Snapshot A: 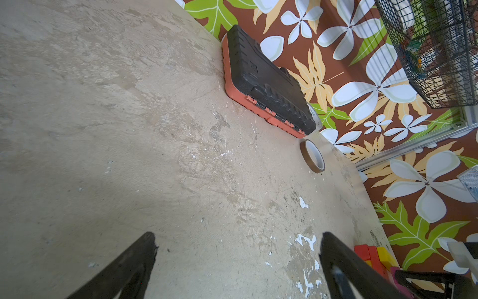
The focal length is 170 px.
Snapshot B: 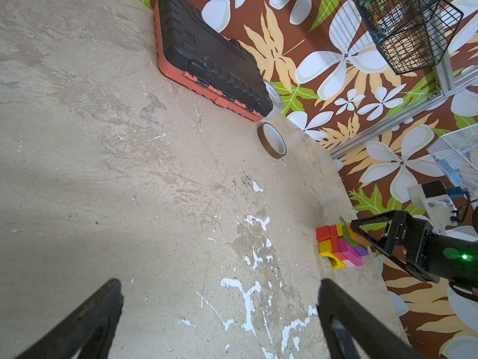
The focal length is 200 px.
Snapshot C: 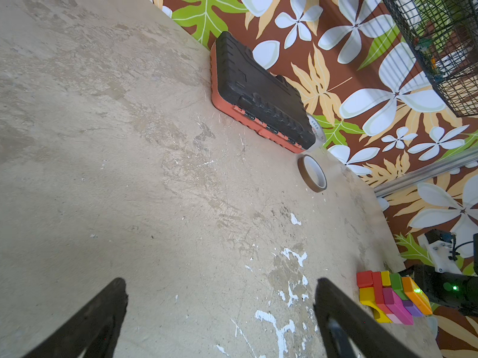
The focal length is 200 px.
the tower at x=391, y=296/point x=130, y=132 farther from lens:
the tower at x=391, y=296
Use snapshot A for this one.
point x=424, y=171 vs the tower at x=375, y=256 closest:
the tower at x=375, y=256
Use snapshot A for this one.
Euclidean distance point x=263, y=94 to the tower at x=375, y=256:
0.40 meters
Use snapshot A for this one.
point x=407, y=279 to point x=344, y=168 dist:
0.38 meters
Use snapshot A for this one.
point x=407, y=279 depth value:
0.31 meters
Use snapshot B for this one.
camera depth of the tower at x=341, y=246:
0.43 meters
